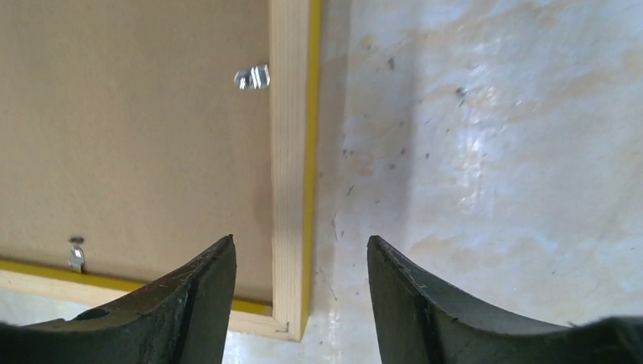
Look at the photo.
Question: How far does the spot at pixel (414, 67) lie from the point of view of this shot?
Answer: Roughly 5.7 inches

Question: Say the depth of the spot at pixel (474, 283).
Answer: Roughly 6.9 inches

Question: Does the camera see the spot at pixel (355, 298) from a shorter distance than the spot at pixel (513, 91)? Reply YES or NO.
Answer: NO

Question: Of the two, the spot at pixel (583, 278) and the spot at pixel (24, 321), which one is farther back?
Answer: The spot at pixel (24, 321)

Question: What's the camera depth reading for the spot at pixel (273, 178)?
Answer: Roughly 6.5 inches

